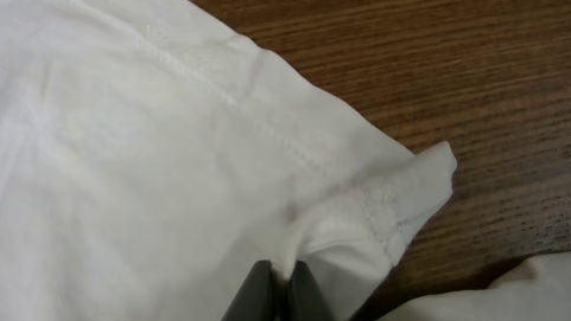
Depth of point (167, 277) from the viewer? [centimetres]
10.7 centimetres.
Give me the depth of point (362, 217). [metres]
0.108 metres.
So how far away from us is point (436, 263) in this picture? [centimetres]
10.8 centimetres.
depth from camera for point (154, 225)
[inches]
4.3 inches.
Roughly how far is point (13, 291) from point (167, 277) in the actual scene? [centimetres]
4.1 centimetres.
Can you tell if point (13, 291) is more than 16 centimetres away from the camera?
No.
